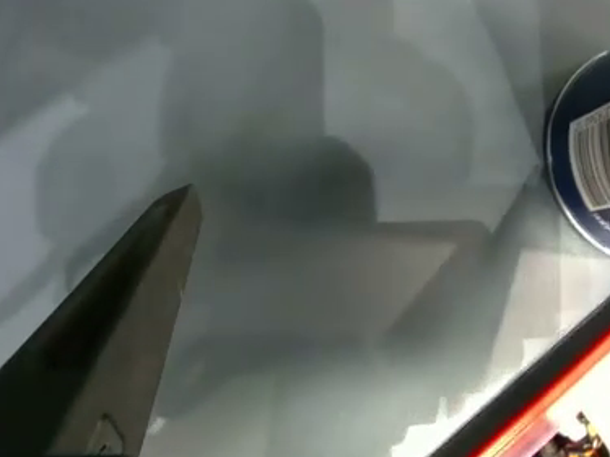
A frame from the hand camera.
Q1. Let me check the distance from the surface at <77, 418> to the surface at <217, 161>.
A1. Around 9.2cm.

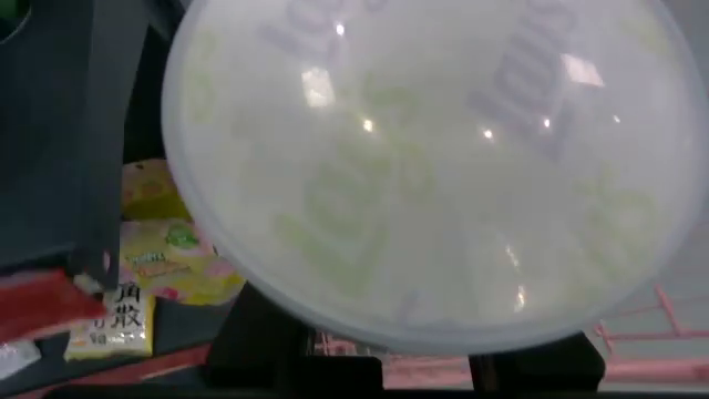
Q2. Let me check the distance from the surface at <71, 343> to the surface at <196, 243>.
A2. Around 31.5cm.

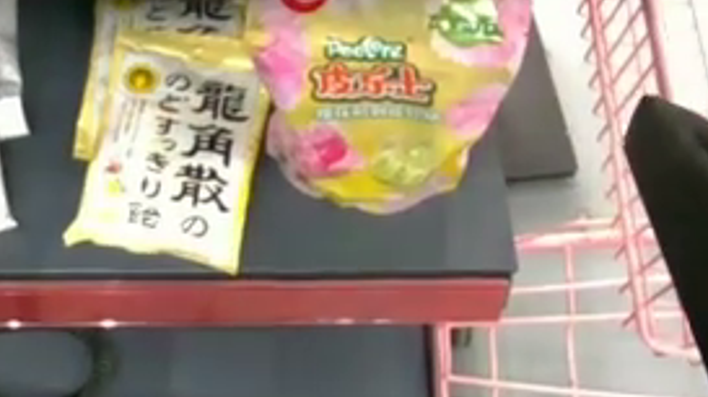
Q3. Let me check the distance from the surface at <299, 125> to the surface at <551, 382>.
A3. Around 66.0cm.

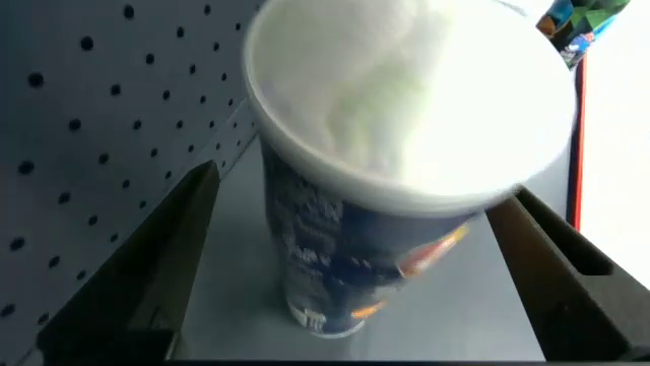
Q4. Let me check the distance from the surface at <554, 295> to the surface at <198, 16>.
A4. Around 21.9cm.

